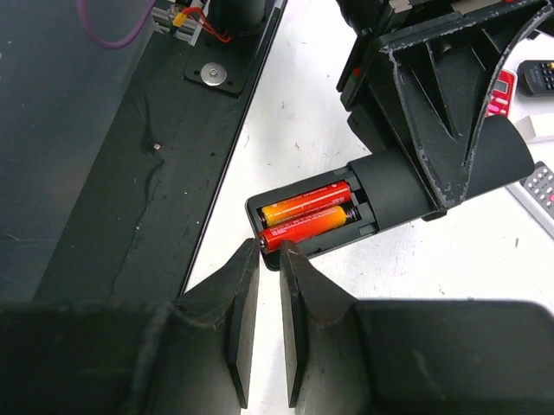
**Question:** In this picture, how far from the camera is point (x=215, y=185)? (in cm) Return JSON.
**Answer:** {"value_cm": 37.3}

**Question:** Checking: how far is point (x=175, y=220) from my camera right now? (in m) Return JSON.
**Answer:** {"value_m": 0.360}

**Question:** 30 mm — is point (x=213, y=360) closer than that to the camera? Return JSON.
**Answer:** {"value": false}

